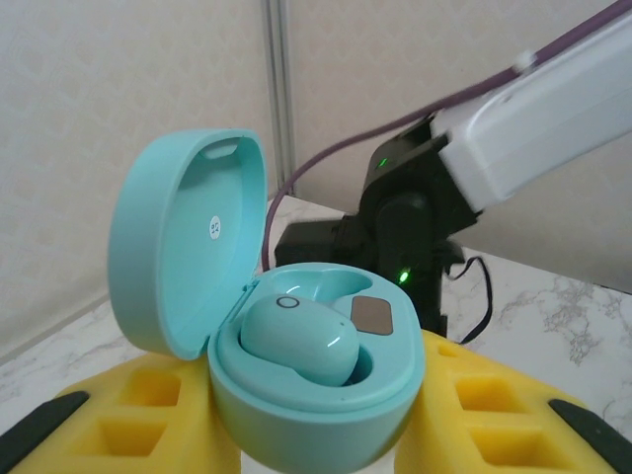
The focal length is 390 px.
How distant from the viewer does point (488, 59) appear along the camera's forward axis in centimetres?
58.7

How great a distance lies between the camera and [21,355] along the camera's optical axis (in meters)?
0.499

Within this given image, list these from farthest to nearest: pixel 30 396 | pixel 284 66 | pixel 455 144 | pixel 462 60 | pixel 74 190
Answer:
pixel 284 66 > pixel 462 60 > pixel 74 190 > pixel 30 396 > pixel 455 144

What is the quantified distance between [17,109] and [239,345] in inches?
21.27

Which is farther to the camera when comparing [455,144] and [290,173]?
[290,173]

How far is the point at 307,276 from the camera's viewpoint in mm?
100

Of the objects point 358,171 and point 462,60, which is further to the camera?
point 358,171

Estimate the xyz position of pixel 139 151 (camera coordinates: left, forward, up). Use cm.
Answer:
(27.4, 60.1, 13.3)

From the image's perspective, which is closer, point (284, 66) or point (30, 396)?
point (30, 396)

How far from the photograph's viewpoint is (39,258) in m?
0.525

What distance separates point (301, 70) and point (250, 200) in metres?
0.755

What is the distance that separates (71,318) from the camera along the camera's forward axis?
0.564 m

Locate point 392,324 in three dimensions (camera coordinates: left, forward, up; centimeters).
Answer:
(-1.5, 7.6, -1.7)

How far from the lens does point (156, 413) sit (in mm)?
55

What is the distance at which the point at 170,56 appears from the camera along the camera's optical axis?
0.597m

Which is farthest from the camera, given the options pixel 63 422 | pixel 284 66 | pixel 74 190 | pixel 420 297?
pixel 284 66

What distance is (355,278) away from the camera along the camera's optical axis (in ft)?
0.324

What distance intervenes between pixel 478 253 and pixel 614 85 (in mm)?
524

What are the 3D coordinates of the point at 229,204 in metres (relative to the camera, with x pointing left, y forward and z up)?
(0.021, 0.094, 0.008)

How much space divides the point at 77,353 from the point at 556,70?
0.582m

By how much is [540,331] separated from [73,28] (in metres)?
0.714

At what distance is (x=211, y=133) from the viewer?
0.065 meters

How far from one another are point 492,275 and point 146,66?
62.0 centimetres
